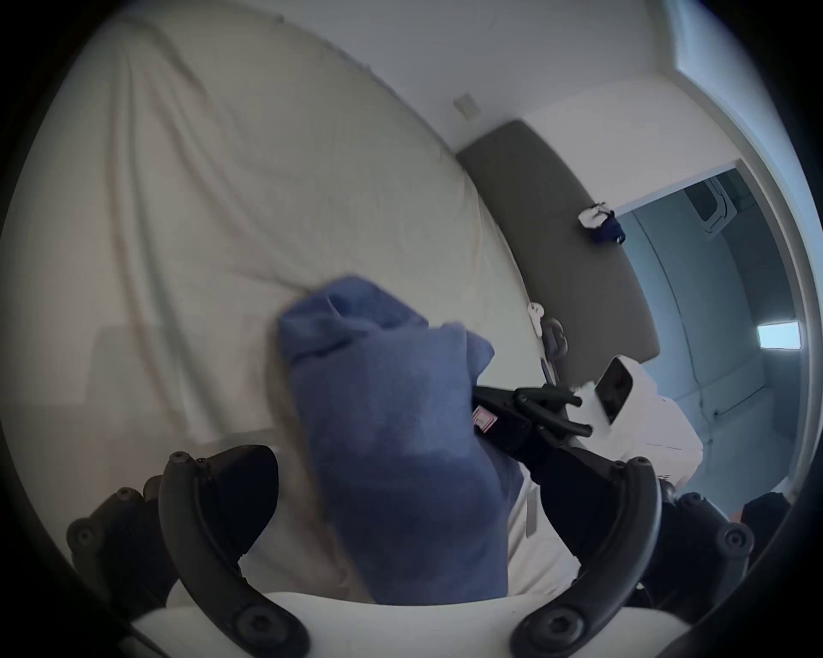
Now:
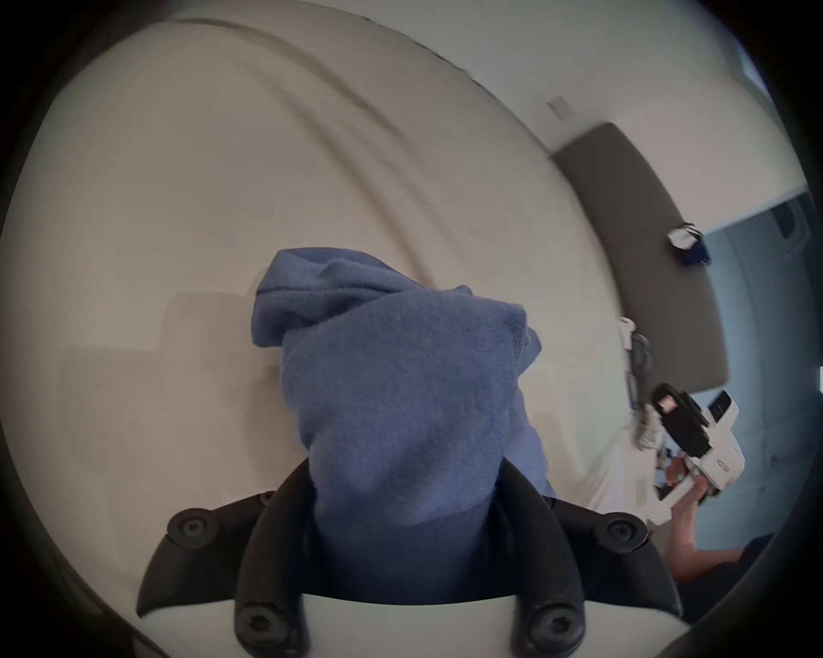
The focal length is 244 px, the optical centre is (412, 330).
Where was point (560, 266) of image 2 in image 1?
[421, 231]
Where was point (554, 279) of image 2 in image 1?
[404, 240]
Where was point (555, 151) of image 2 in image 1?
[459, 150]
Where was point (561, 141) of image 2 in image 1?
[466, 140]
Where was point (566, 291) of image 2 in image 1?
[428, 258]
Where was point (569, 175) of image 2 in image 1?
[472, 171]
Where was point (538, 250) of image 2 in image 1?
[375, 204]
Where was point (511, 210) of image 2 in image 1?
[335, 159]
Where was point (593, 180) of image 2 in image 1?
[496, 174]
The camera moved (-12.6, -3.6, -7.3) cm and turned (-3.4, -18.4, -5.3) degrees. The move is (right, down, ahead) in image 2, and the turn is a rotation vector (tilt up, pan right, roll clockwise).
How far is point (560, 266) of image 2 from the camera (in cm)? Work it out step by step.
Match in image 1: (421, 231)
Lens distortion: too large to triangulate
Estimated depth: about 34.7 cm
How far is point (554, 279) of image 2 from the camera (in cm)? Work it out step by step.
Match in image 1: (404, 240)
Lens distortion: too large to triangulate
Estimated depth: about 31.1 cm
